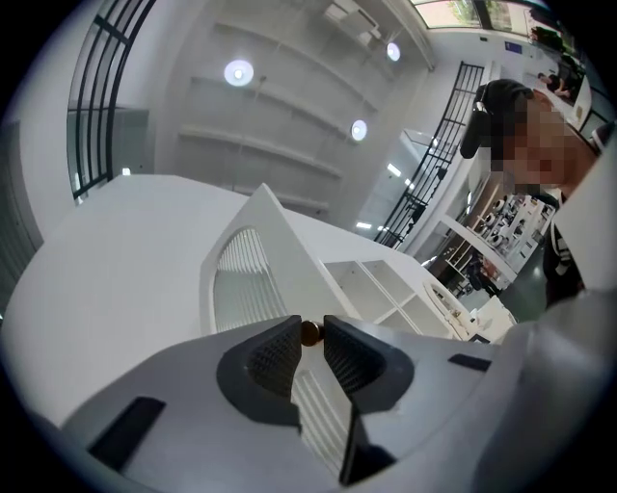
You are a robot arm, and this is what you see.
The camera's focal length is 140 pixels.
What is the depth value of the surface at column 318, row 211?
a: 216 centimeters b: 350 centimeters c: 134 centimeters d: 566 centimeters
d
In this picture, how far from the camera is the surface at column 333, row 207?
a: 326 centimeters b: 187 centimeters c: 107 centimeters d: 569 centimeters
d
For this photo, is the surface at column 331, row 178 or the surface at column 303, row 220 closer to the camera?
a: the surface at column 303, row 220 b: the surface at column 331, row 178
a
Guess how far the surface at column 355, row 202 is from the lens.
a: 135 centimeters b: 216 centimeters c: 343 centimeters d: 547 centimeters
d
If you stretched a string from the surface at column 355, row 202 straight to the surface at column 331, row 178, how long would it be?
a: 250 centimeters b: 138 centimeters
b
